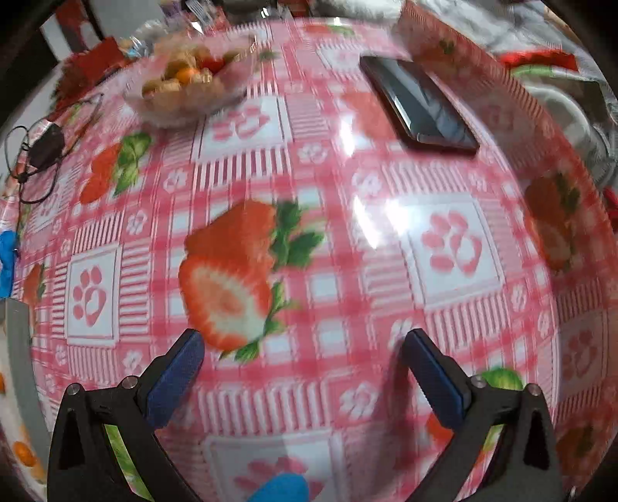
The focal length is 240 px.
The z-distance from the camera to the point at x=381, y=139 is 14.8 cm.
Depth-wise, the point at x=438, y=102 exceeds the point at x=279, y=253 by 3.1 cm.
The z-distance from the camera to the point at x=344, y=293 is 11.5 cm.
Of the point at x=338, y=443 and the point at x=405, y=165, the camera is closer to the point at x=338, y=443.
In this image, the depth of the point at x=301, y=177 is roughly 13.7 cm.
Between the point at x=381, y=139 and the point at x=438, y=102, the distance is 8.8 cm.
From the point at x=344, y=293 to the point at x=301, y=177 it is 7.3 cm.
